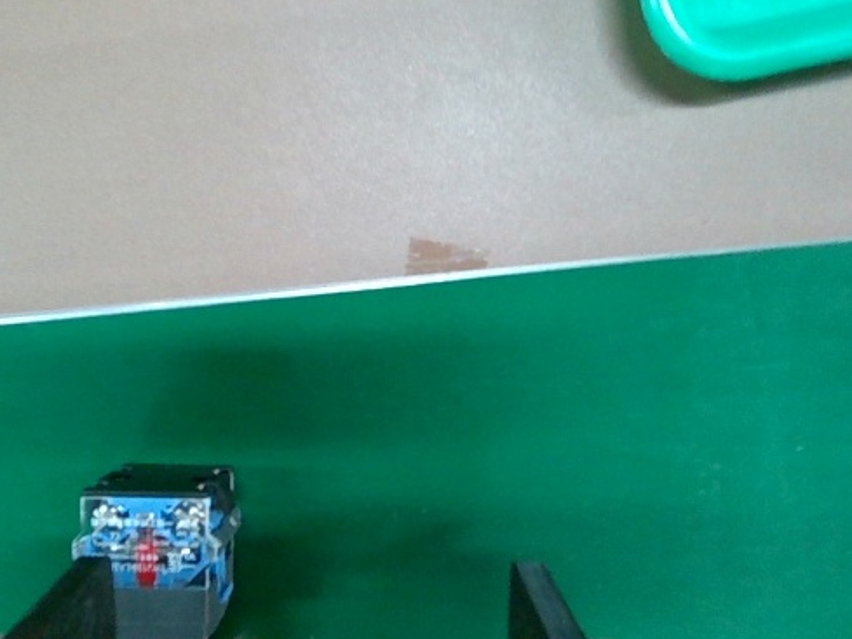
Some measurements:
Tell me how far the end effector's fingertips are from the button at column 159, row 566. 3.7 centimetres.
